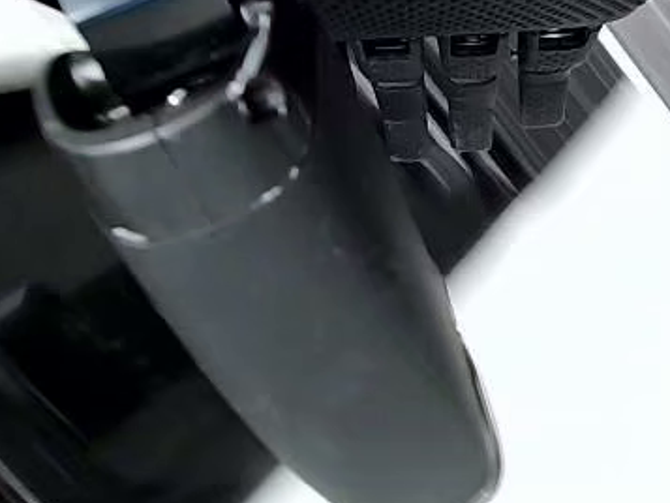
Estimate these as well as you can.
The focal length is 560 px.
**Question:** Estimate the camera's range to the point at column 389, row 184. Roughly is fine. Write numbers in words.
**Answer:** Three inches

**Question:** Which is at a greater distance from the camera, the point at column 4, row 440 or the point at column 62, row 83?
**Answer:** The point at column 4, row 440

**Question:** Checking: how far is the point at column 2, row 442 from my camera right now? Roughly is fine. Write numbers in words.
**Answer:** Seven inches

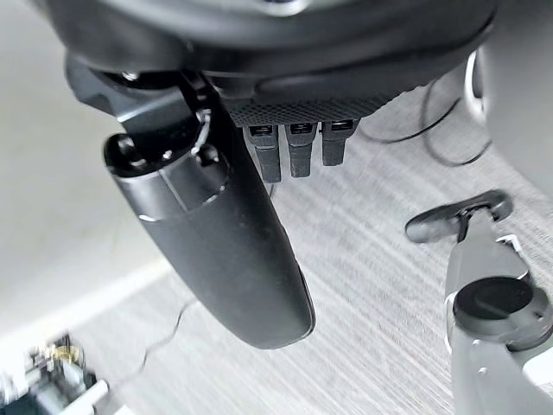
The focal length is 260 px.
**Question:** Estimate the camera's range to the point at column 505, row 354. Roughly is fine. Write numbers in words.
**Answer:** Ten inches

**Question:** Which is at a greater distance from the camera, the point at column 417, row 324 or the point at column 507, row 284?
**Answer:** The point at column 417, row 324

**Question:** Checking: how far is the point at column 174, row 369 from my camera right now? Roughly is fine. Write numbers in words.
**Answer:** Forty-six inches

